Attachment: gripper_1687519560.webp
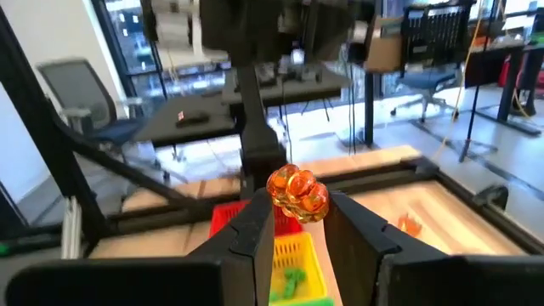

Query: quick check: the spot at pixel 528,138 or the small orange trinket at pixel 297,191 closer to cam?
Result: The small orange trinket at pixel 297,191
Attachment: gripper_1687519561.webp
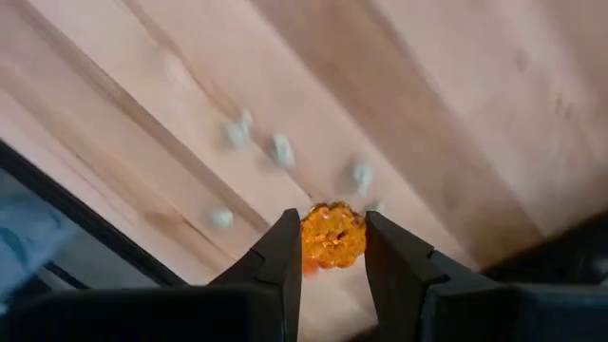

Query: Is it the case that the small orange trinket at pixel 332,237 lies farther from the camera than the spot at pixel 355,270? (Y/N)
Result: N
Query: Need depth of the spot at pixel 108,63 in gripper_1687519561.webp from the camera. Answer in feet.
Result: 0.6 feet
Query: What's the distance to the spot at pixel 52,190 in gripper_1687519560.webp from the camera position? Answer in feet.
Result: 8.6 feet
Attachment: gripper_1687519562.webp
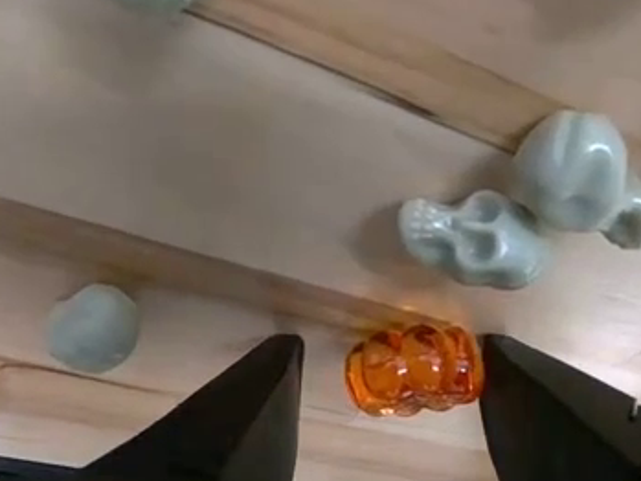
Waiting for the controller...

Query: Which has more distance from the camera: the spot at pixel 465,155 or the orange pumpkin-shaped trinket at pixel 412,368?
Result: The orange pumpkin-shaped trinket at pixel 412,368
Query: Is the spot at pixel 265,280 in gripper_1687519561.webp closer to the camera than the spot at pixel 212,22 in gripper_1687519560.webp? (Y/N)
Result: Y
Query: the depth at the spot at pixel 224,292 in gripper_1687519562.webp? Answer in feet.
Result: 0.3 feet
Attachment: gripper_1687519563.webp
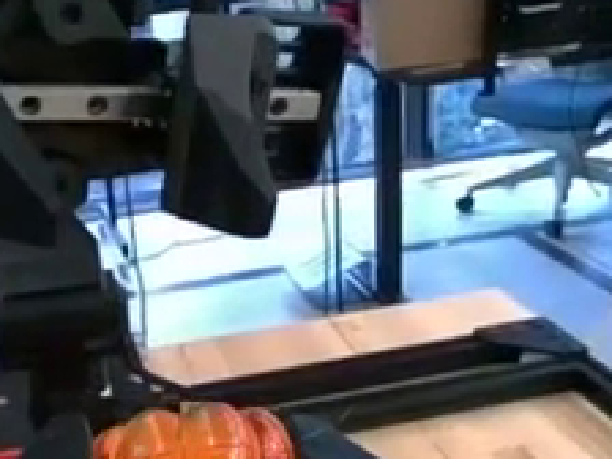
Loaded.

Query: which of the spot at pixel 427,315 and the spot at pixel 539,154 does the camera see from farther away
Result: The spot at pixel 539,154
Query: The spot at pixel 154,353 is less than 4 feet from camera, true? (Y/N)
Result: Y
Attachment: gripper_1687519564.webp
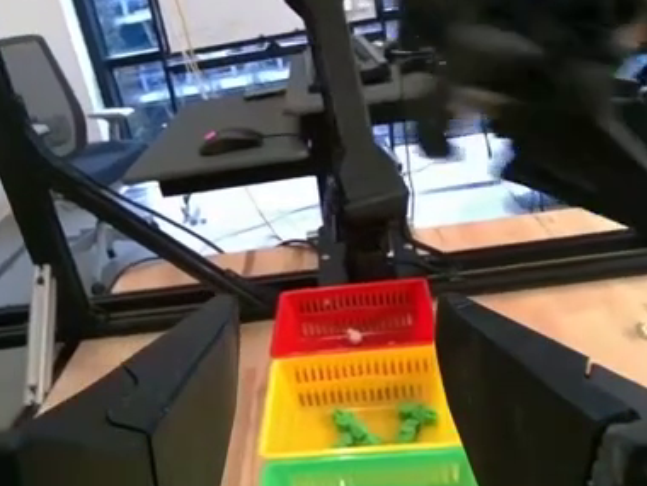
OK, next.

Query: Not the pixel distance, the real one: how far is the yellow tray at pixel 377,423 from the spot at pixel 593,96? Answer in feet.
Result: 1.1 feet
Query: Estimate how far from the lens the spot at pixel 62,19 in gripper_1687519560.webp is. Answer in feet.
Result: 8.9 feet
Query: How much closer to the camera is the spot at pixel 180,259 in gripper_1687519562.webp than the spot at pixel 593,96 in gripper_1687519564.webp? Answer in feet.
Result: 0.4 feet
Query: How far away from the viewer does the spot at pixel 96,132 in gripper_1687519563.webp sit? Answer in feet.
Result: 0.9 feet
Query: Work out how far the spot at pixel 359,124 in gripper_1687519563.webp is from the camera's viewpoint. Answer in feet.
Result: 11.4 feet
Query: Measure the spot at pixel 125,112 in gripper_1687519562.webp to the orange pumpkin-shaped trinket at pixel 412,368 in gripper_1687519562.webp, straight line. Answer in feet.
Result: 0.2 feet
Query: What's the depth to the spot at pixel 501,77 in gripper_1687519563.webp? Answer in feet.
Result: 7.9 feet
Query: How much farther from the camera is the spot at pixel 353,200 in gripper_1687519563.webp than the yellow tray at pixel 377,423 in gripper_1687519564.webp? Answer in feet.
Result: 10.2 feet
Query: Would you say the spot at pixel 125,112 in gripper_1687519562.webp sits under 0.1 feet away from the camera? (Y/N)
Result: N
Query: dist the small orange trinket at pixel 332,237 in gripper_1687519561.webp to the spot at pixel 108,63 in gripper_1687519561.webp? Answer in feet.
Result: 0.5 feet
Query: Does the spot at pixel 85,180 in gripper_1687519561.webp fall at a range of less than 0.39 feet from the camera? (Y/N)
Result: N
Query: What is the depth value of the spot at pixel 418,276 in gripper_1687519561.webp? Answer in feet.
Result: 0.2 feet
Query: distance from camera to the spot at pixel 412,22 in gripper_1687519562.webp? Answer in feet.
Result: 0.2 feet
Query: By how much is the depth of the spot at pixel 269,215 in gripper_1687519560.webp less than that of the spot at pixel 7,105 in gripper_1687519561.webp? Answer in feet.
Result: 0.3 feet
